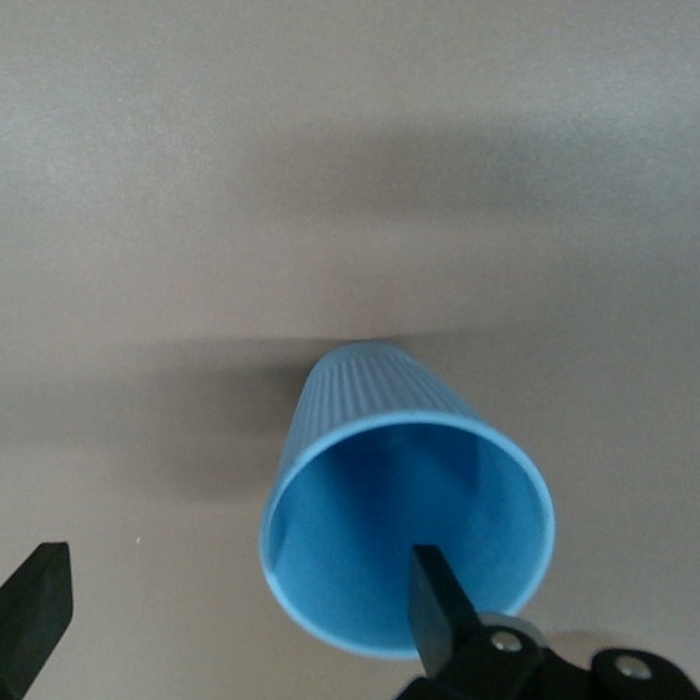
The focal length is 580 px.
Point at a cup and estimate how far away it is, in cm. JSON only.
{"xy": [394, 466], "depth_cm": 25.6}
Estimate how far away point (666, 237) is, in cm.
23.6
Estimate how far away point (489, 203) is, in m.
0.23
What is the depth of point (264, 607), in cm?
30.0
